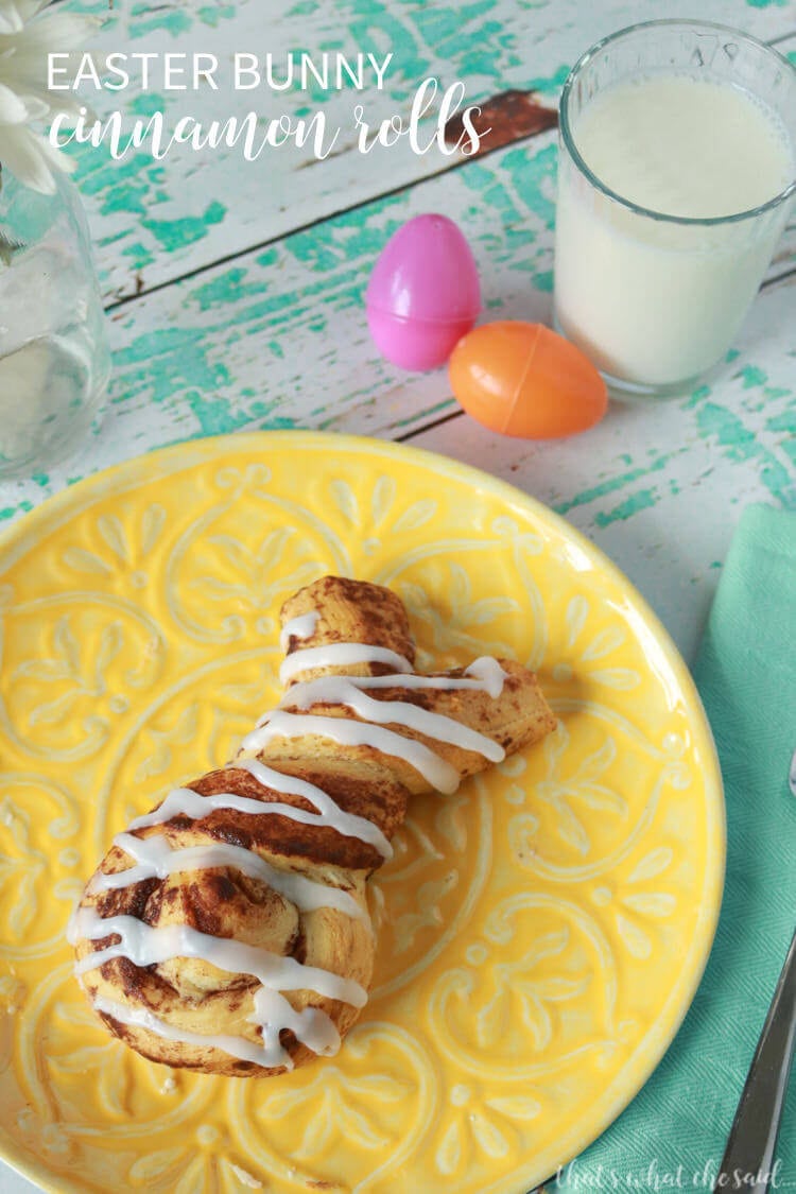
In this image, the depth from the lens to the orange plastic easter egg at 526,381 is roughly 63 cm.
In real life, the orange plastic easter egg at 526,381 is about 6 cm long.
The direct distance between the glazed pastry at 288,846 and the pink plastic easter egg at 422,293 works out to 21 cm.
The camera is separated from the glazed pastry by 54 cm.
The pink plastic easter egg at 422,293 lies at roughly 63 cm from the camera.
